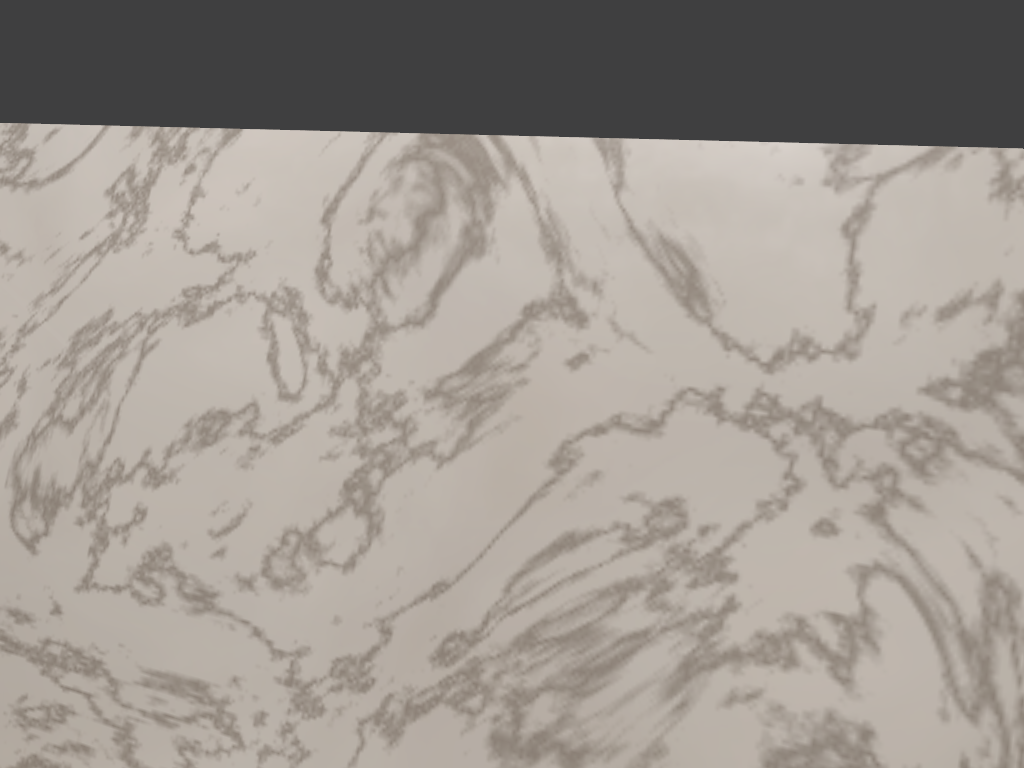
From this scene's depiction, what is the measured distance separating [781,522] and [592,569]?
0.18m

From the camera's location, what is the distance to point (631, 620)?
86.2 centimetres

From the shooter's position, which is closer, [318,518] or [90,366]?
[318,518]

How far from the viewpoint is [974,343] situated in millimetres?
798

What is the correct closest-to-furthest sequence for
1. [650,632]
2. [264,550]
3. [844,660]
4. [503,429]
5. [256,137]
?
1. [844,660]
2. [650,632]
3. [503,429]
4. [264,550]
5. [256,137]

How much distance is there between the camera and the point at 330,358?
1.01 m

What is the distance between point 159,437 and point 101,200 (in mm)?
315

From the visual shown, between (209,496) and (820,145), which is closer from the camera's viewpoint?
(820,145)

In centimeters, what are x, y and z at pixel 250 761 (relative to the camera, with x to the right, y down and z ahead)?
(-27.1, 39.1, 97.5)

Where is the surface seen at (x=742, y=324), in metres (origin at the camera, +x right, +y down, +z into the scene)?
(0.212, -0.055, 0.867)

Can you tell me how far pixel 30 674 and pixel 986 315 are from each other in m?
1.08

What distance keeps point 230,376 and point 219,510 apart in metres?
0.15

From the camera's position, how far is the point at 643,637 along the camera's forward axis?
0.86 metres

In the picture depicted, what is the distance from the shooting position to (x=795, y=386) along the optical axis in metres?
0.84

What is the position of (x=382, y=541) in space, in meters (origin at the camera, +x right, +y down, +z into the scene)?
(-0.132, 0.161, 0.960)

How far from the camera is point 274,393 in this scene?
1.03 metres

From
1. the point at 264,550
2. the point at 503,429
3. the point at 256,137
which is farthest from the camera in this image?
the point at 256,137

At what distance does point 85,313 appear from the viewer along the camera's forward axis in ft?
3.74

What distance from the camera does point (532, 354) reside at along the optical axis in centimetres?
93.3

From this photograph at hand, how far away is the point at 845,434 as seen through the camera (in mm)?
822

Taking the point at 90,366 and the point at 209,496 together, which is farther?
the point at 90,366

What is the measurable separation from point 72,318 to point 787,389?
33.15 inches

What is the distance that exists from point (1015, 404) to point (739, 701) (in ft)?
1.12
